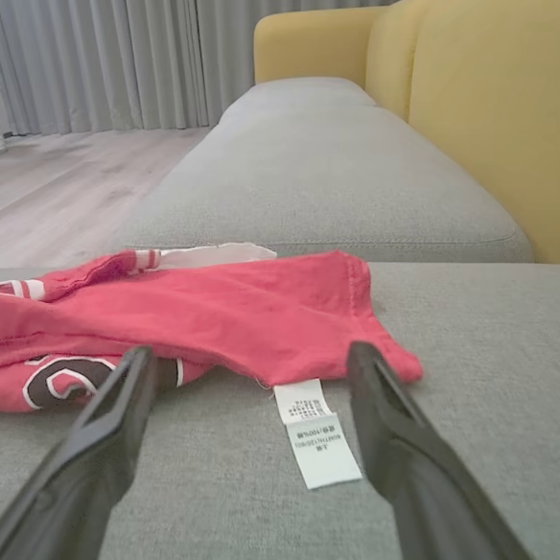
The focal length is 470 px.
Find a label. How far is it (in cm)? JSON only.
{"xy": [320, 431], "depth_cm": 22.4}
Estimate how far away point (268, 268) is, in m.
0.324
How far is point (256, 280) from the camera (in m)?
0.317
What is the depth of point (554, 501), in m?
0.191
